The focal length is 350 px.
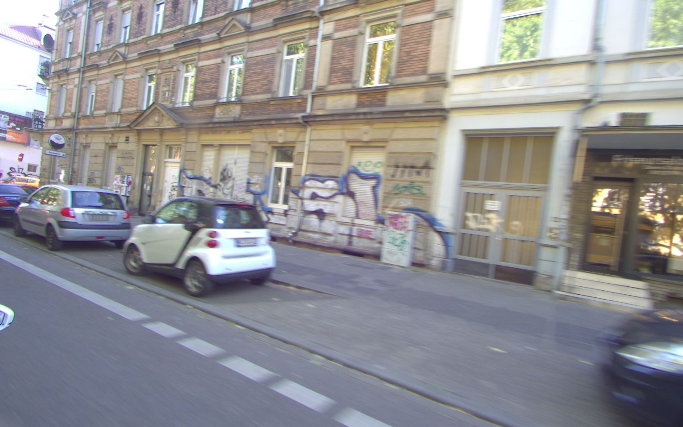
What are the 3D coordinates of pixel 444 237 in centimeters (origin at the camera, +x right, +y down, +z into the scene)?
(275, 38, 952)

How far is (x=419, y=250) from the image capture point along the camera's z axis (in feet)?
32.6

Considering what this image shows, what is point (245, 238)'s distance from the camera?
19.7 ft

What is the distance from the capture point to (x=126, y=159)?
61.3 ft

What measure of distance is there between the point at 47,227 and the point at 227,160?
24.8ft

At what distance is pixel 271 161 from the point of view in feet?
44.3

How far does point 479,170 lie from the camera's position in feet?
31.1

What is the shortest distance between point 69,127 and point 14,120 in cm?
2036

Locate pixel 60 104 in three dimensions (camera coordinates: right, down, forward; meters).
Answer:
(-18.74, -7.57, 23.29)

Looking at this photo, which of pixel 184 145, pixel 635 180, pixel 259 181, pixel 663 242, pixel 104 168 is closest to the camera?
pixel 635 180

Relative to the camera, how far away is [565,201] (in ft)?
26.8

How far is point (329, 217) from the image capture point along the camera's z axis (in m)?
11.5

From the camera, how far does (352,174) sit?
11.5m

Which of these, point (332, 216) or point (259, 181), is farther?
point (259, 181)

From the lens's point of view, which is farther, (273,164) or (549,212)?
(273,164)

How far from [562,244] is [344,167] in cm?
643

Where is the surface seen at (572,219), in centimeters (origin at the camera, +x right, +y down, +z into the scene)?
(536, -7, 821)

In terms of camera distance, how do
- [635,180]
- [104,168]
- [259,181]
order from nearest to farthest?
[635,180], [259,181], [104,168]

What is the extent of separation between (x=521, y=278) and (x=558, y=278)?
0.95m

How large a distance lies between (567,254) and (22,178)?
41063mm

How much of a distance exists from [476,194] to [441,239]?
1516 millimetres

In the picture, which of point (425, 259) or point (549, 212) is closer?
point (549, 212)

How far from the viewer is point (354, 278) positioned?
305 inches
